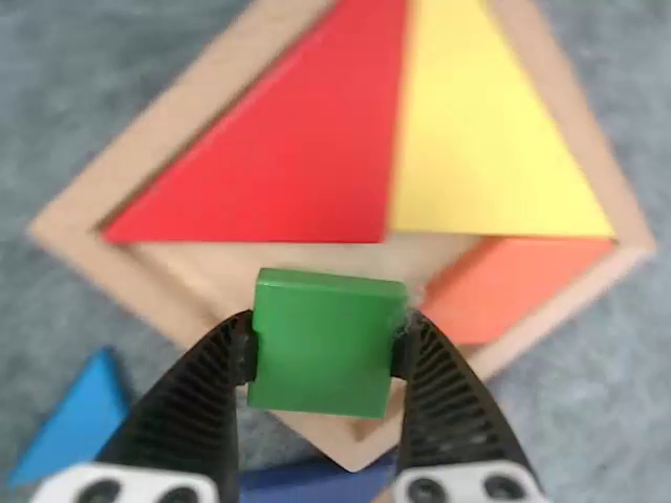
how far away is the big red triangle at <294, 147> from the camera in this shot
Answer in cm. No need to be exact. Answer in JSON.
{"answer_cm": 12}
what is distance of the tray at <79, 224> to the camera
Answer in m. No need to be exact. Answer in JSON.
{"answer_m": 0.11}
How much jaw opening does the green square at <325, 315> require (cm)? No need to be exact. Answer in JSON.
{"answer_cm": 3}
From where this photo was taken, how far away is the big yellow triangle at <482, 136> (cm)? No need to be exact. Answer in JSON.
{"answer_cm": 13}
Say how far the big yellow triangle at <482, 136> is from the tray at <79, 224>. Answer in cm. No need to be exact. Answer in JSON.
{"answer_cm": 10}
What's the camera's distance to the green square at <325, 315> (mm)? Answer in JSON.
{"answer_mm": 118}
